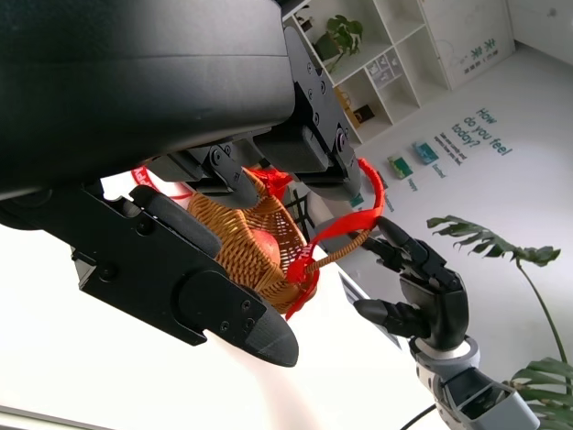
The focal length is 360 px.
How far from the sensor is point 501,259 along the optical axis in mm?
2609

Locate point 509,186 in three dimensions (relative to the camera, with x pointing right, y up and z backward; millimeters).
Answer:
(1774, 227, -2858)

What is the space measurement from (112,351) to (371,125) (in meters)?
4.09

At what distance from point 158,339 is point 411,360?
1000mm

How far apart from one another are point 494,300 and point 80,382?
2800 millimetres

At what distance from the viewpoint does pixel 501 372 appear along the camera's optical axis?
225.9cm

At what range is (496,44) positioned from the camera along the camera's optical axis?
138.71 inches

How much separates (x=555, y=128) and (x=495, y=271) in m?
1.33

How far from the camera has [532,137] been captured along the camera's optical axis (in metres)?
2.96

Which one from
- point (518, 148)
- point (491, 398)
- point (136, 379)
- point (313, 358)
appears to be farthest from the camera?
point (518, 148)

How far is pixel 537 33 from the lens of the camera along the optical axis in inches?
126.22

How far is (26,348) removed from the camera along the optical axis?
0.711 feet

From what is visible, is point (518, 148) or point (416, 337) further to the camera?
point (518, 148)

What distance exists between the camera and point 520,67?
3.40m

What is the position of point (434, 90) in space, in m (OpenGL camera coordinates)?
(1.565, 1.323, -3.818)

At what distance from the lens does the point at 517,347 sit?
7.492 ft

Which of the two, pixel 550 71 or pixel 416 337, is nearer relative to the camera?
pixel 416 337

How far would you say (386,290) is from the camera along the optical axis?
9.700 feet

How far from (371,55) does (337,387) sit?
3.54 m

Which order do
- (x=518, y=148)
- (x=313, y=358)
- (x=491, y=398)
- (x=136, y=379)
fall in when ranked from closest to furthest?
(x=136, y=379), (x=491, y=398), (x=313, y=358), (x=518, y=148)

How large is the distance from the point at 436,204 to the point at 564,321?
49.15 inches

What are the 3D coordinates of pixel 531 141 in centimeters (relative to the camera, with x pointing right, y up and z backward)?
(201.7, 60.5, -295.1)

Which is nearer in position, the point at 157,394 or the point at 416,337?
the point at 157,394
